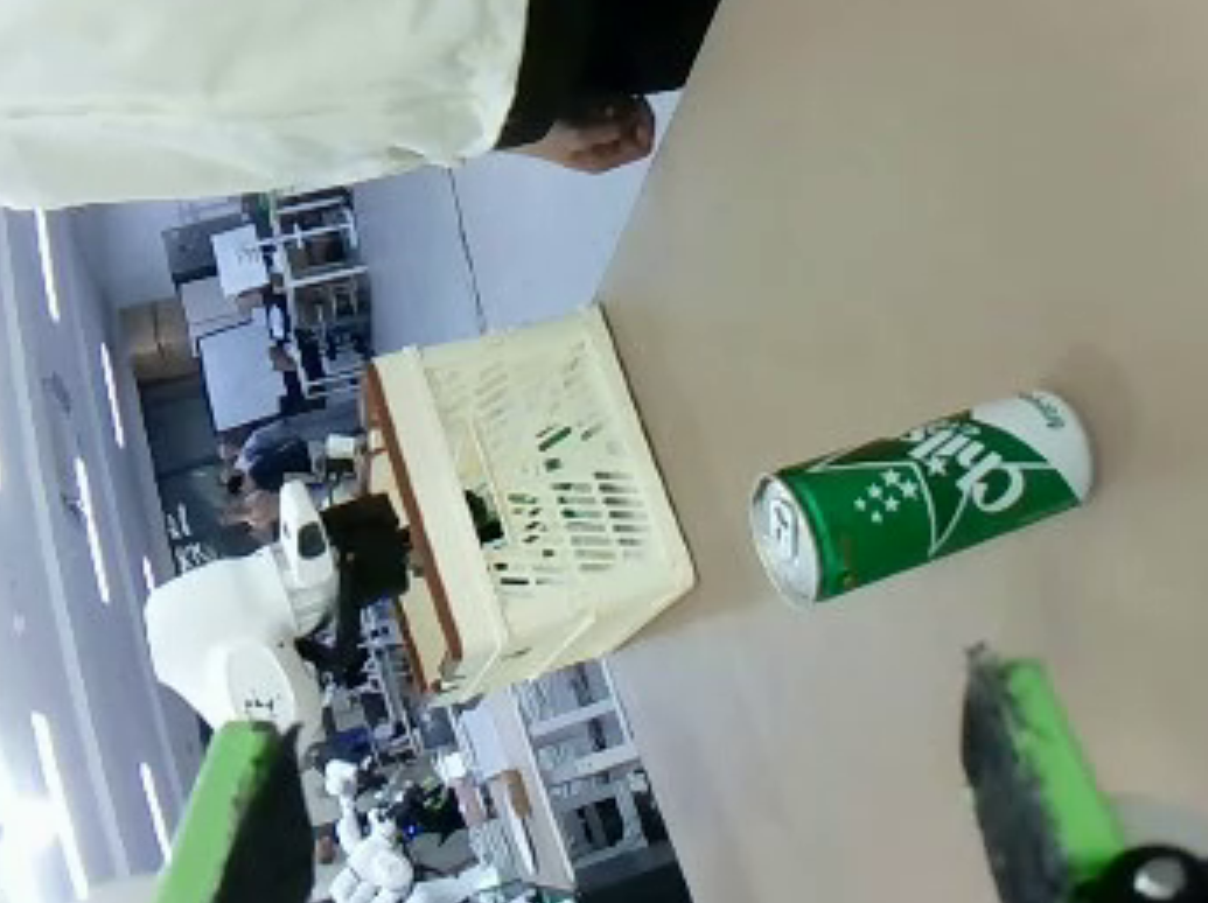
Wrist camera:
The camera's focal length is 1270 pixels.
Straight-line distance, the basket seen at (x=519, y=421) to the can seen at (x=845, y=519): 58 cm.
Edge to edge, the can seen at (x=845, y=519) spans 5 cm.
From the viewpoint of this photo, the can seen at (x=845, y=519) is 45 cm away.
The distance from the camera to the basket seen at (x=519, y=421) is 100 cm.
